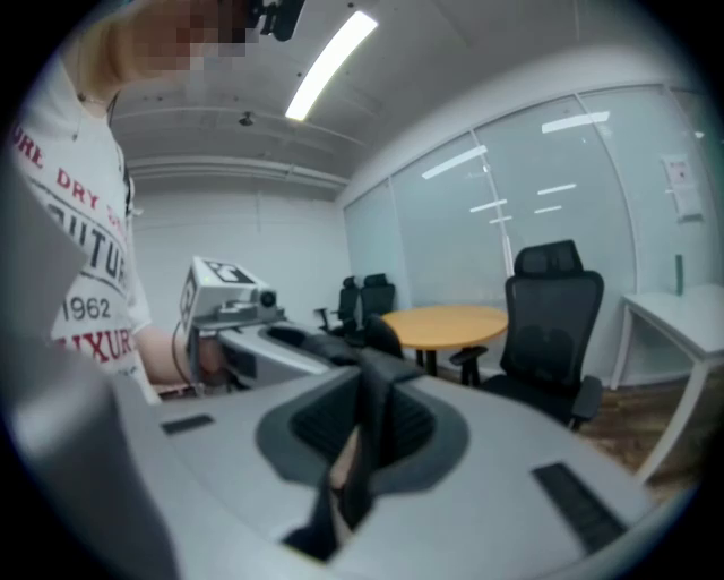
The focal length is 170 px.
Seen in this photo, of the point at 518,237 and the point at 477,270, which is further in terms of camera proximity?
the point at 477,270

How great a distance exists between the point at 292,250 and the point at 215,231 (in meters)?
1.134

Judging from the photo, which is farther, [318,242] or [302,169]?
[318,242]

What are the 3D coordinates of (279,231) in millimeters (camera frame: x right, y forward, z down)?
(-1269, 2328, -814)

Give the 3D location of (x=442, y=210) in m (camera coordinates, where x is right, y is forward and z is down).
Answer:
(0.776, 1.538, -0.760)

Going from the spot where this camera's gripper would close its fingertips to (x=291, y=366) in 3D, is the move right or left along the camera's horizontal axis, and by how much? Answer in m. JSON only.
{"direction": "left", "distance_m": 0.041}

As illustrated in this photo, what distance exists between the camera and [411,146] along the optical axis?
165.0 centimetres

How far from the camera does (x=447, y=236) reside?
1.548 m

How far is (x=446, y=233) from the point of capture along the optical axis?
1.554 m

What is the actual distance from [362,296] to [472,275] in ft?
4.494

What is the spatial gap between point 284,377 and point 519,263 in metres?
1.048

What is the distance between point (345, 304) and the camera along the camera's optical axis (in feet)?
8.775

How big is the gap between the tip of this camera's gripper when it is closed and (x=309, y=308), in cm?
260.0

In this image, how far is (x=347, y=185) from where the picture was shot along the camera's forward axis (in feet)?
8.600

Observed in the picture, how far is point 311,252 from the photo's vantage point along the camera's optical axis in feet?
8.506

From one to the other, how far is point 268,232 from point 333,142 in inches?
75.73

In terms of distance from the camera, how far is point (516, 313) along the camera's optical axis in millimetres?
762

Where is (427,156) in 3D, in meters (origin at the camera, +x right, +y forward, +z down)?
(0.677, 1.547, -1.415)

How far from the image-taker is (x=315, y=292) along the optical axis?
8.548 feet

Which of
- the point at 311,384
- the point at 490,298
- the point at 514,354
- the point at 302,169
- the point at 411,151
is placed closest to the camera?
the point at 311,384

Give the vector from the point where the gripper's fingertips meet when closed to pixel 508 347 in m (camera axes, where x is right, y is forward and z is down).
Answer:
(0.794, 0.640, 0.282)

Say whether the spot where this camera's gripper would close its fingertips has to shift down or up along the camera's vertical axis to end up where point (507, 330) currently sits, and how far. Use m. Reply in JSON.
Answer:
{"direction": "down", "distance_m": 0.191}

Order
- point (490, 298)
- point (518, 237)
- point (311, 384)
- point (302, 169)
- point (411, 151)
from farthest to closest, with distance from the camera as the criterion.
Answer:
point (302, 169) → point (411, 151) → point (490, 298) → point (518, 237) → point (311, 384)

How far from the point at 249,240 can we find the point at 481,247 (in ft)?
9.084

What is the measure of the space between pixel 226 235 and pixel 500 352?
348.1 cm

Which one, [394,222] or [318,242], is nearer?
[394,222]

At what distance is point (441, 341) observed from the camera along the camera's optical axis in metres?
0.784
